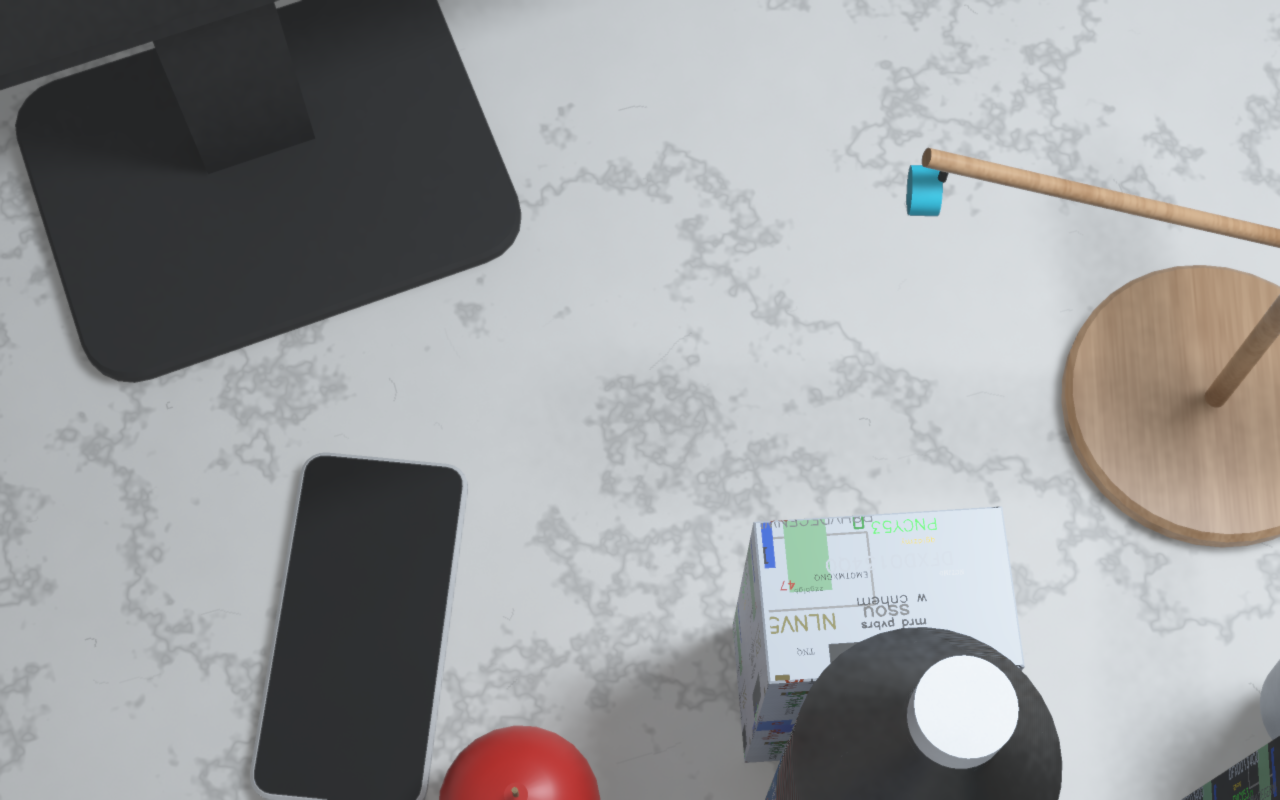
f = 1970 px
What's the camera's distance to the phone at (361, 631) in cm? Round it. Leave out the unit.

89

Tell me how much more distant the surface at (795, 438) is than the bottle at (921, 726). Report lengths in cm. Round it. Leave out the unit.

36

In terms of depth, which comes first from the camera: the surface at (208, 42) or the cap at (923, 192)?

cap at (923, 192)

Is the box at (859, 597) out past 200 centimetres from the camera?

no

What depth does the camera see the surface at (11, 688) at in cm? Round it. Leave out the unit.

88

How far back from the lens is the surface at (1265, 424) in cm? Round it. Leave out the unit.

92

